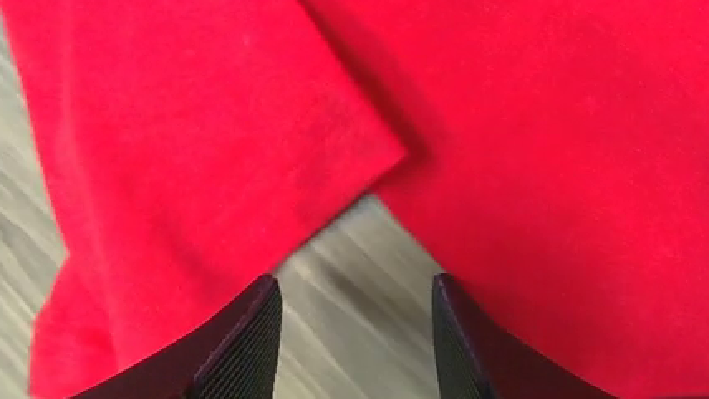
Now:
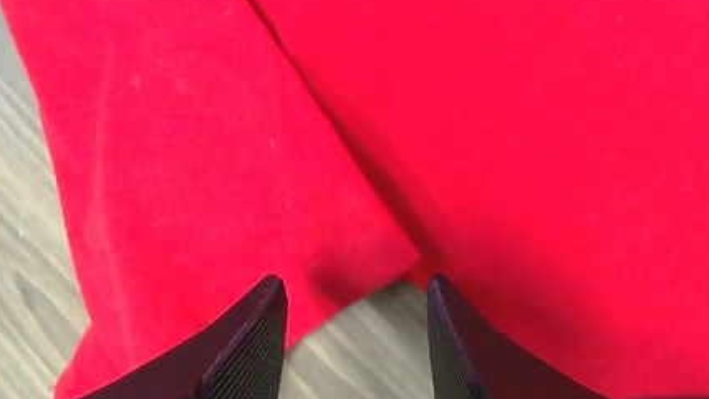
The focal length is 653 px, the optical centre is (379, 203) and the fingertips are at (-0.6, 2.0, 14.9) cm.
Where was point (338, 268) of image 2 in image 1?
[320, 174]
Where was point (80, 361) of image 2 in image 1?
[58, 295]
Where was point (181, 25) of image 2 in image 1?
out of view
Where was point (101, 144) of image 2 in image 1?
[69, 56]
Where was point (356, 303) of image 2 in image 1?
[341, 216]
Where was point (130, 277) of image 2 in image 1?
[102, 198]
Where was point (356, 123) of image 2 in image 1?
[336, 12]
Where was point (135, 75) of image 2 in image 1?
out of view
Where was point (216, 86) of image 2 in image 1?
out of view
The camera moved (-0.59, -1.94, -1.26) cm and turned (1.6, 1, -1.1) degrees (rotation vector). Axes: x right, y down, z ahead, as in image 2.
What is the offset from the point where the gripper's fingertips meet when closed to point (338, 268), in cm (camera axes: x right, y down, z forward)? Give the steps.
In image 1: (320, 174)
Lens distortion: small
Corrected for the turn = (320, 174) rotated by (-1.6, -1, 1.1) degrees = (309, 191)
Shift in y = 191 − 268 = -77 px
Pixels from centre = 191 − 203 = -12 px
Depth = (focal length × move down − pixels from centre × move ahead) ÷ shift = (653 × (-1.94) − (-12) × (-1.26)) ÷ (-77) = (-1266.82 − 15.12) ÷ (-77) = -1281.94 ÷ (-77) = 16.6 cm
Right of the camera = (x − centre x) × depth ÷ focal length = (338 − 379) × 16.6 ÷ 653 = -1.0 cm
Down from the camera = (y − centre y) × depth ÷ focal length = (268 − 203) × 16.6 ÷ 653 = 1.7 cm
Offset = (right, down, depth) − fingertips = (-1.0, 1.7, 16.6) − (-0.6, 2.0, 14.9) = (-0.4, -0.3, 1.7) cm
If I closed now, would that point be between the fingertips? maybe
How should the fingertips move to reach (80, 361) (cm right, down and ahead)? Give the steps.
In image 1: (58, 295)
Lens distortion: small
Corrected for the turn = (58, 295) rotated by (-1.6, -1, 1.1) degrees = (40, 308)
Shift in y = 308 − 361 = -53 px
Pixels from centre = 308 − 203 = 105 px
Depth = (focal length × move down − pixels from centre × move ahead) ÷ shift = (653 × (-1.94) − 105 × (-1.26)) ÷ (-53) = (-1266.82 − (-132.3)) ÷ (-53) = -1134.52 ÷ (-53) = 21.4 cm
Right of the camera = (x − centre x) × depth ÷ focal length = (80 − 379) × 21.4 ÷ 653 = -9.8 cm
Down from the camera = (y − centre y) × depth ÷ focal length = (361 − 203) × 21.4 ÷ 653 = 5.2 cm
Offset = (right, down, depth) − fingertips = (-9.8, 5.2, 21.4) − (-0.6, 2.0, 14.9) = (-9.2, 3.2, 6.5) cm
If I closed now, would that point be between the fingertips? no
